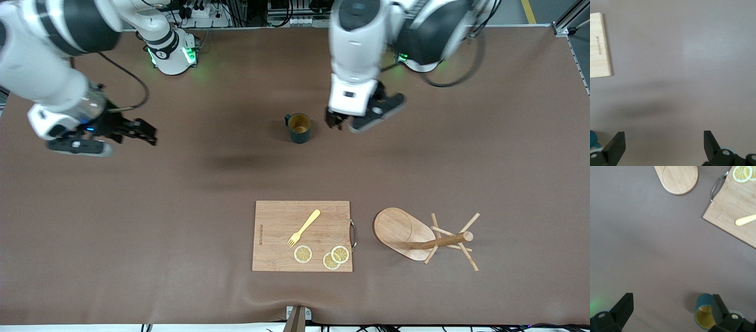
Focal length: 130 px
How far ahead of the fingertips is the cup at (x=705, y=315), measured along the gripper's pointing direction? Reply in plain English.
11.4 inches along the approach axis.

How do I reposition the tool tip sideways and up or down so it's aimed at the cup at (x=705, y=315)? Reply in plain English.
I'd say 3.7 inches to the right and 7.6 inches down.

